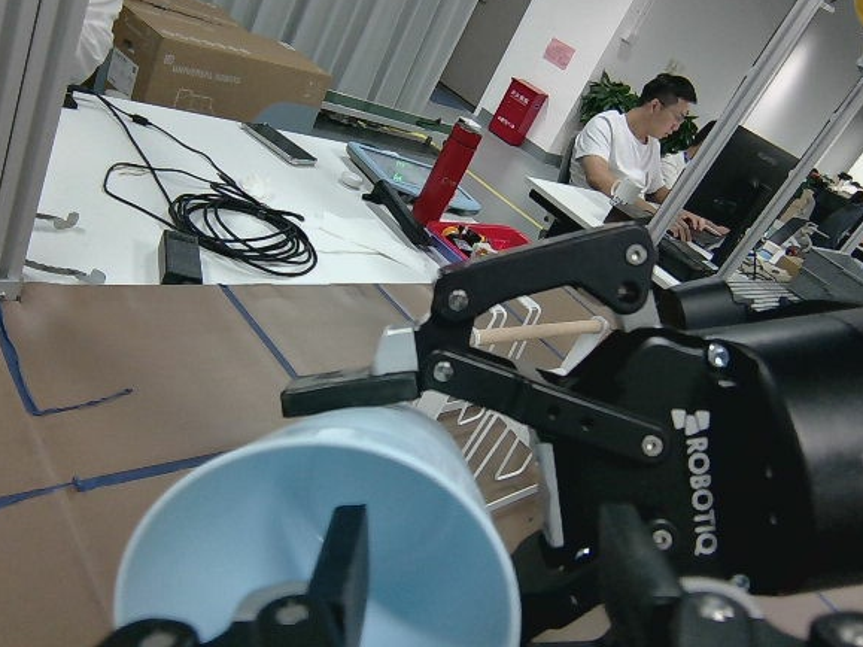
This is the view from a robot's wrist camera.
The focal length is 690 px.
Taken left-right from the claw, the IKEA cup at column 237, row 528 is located 7 centimetres to the left.
